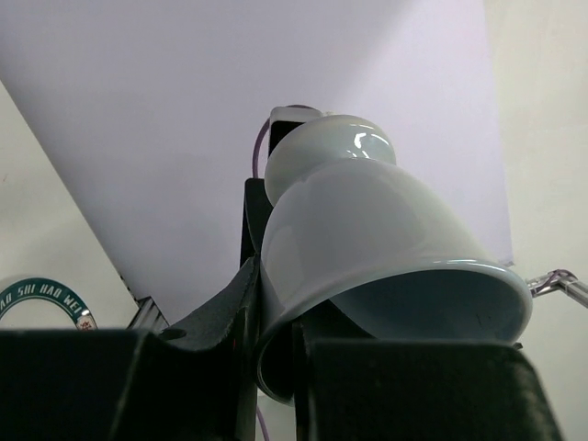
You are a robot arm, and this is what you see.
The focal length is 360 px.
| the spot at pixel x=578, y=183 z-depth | 82.5 cm. |
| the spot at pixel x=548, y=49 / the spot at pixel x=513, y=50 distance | 7.4 cm. |
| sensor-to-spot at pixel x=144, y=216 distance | 75.4 cm. |
